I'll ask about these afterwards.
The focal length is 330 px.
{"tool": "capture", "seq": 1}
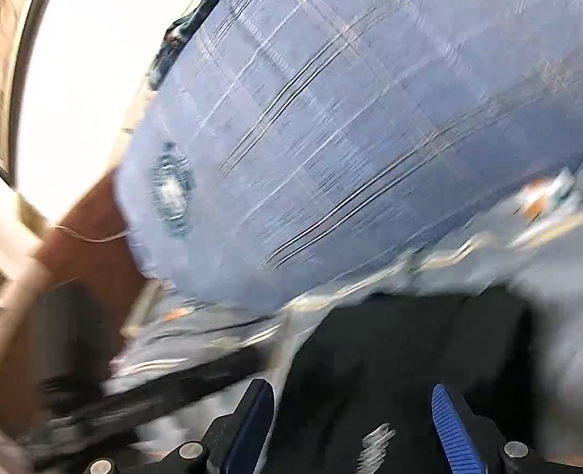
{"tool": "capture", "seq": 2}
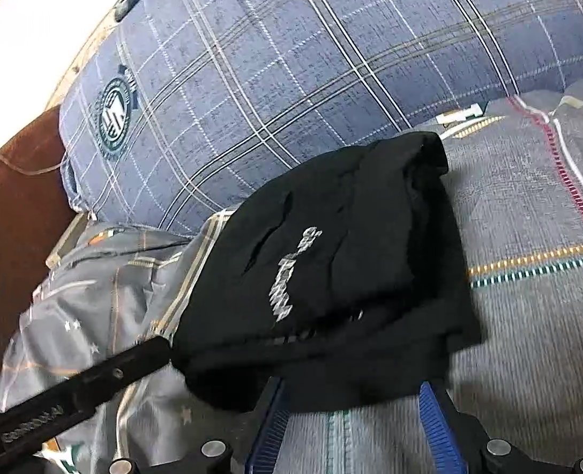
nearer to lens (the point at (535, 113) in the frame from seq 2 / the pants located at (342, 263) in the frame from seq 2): the pants located at (342, 263) in the frame from seq 2
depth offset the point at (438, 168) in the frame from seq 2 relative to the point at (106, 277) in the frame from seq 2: -30 cm
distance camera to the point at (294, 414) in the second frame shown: 17 cm
